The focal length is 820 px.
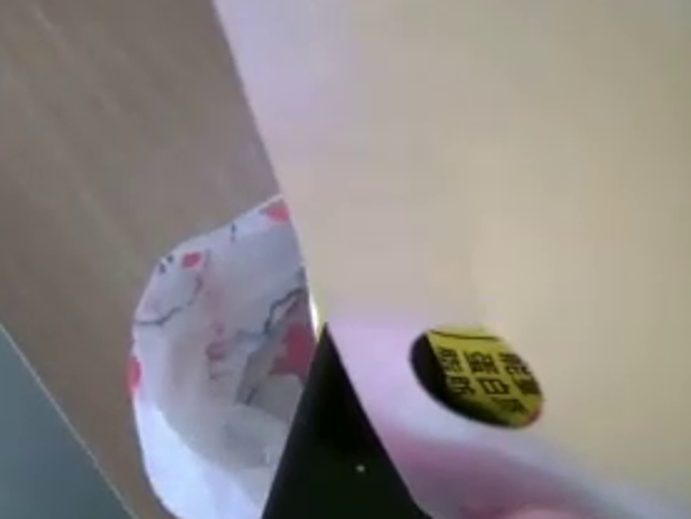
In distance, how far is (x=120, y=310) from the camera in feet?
1.614

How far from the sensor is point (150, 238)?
507 mm

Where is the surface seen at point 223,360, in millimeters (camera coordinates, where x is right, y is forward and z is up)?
(-69, 475, -58)

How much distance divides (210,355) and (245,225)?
0.257ft

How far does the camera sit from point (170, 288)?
45.7 centimetres

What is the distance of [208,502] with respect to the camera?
0.387 meters

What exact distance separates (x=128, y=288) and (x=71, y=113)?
126 millimetres

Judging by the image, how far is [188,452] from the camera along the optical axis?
1.323 ft

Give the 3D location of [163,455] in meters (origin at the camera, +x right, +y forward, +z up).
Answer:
(-0.089, 0.409, -0.097)

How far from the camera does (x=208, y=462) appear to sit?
0.399 meters

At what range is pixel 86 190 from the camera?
0.516 metres

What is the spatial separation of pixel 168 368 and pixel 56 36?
25.4 centimetres

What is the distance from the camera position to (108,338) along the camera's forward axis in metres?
0.486

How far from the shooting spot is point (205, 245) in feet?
1.493

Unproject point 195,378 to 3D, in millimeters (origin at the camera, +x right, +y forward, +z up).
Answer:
(-82, 457, -66)
